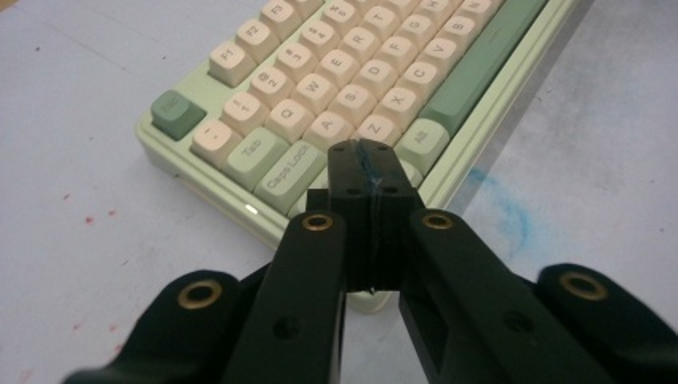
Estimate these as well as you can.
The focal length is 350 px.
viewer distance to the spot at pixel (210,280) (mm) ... 65
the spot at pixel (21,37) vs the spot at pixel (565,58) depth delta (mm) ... 67
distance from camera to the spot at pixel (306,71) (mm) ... 169
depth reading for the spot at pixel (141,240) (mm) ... 170
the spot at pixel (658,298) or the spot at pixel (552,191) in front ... spot at pixel (658,298)
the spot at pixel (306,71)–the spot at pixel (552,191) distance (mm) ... 129
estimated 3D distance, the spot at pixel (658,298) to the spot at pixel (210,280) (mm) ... 165
